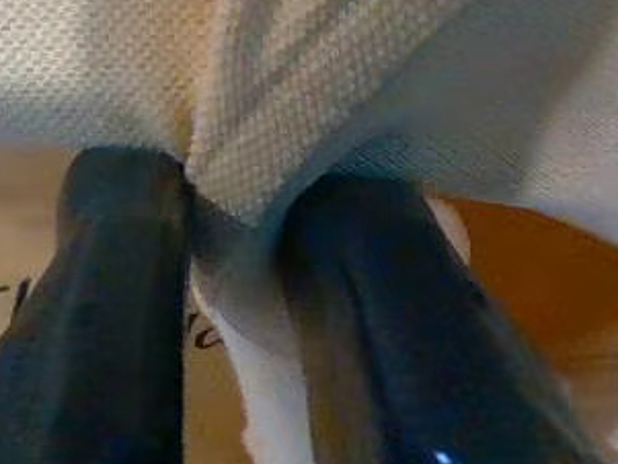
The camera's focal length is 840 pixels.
does pixel (x=555, y=191) sit closer to the lens than pixel (x=204, y=83) does
a: No b: Yes
a

What depth does the camera see pixel (x=272, y=222) at?
a: 8.1 centimeters b: 14.0 centimeters c: 4.8 centimeters d: 23.9 centimeters
a

What distance separates pixel (x=286, y=218) from the camera?
a: 8.1 centimeters b: 5.0 centimeters
a

the camera and pixel (x=573, y=46) more than 5 centimeters apart?
a: No b: Yes
b

What depth would a depth sensor at the camera report for pixel (x=604, y=128)?
a: 9.1 centimeters b: 6.4 centimeters c: 4.4 centimeters d: 3.1 centimeters
a

